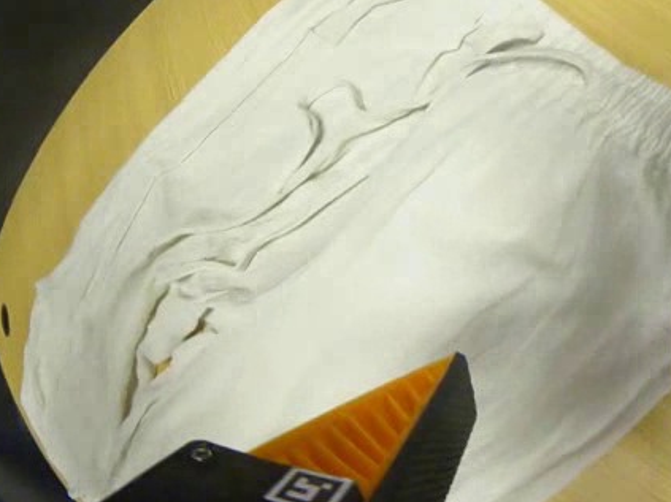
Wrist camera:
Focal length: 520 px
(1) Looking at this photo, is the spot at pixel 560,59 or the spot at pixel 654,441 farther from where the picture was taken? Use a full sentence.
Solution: From the camera's viewpoint, the farther of the spot at pixel 560,59 and the spot at pixel 654,441 is the spot at pixel 560,59.
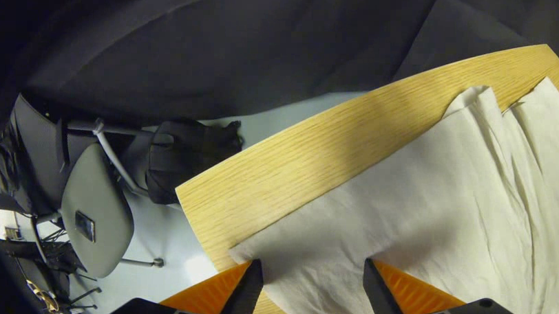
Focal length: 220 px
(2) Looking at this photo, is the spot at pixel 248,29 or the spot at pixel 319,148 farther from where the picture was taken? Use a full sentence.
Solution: From the camera's viewpoint, the farther of the spot at pixel 248,29 and the spot at pixel 319,148 is the spot at pixel 248,29.
